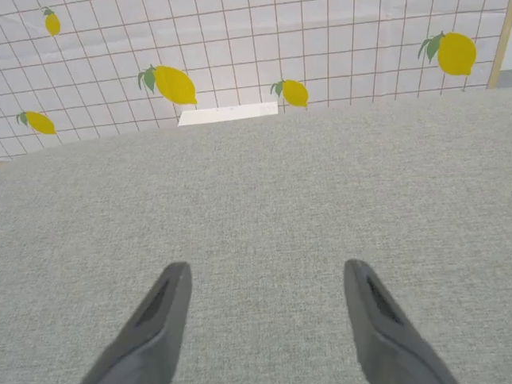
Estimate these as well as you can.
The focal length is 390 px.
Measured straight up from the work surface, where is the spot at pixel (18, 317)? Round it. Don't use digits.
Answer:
zero centimetres
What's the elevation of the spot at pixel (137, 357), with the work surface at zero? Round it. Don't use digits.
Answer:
eleven centimetres
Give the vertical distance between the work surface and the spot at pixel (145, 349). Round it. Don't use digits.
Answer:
ten centimetres
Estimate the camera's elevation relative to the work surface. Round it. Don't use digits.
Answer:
seventeen centimetres
